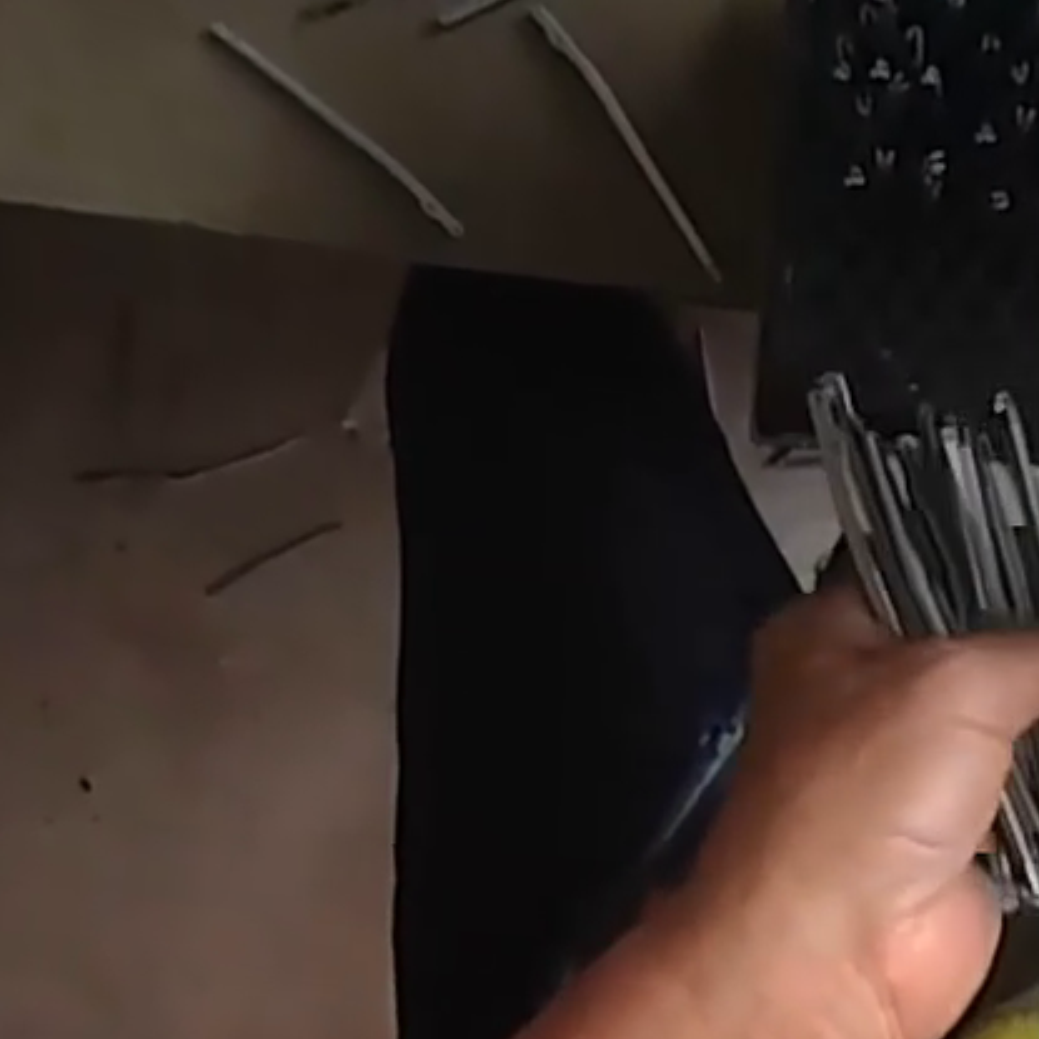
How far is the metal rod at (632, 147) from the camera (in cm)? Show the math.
Edges: (535, 6), (722, 277)
Real size ≈ 10.1 cm
Size in the image = √((722 − 535)² + (277 − 6)²) = 329 px
Focal length ≈ 1500 px
Distance from the camera = focal length × real size ÷ size in the image = 1500 × 10.1 ÷ 329 = 46.0 cm
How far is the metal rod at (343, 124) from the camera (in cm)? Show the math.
Edges: (212, 22), (465, 233)
Real size ≈ 10.4 cm
Size in the image = √((465 − 212)² + (233 − 22)²) = 329 px
Distance from the camera = focal length × real size ÷ size in the image = 1500 × 10.4 ÷ 329 = 47.4 cm
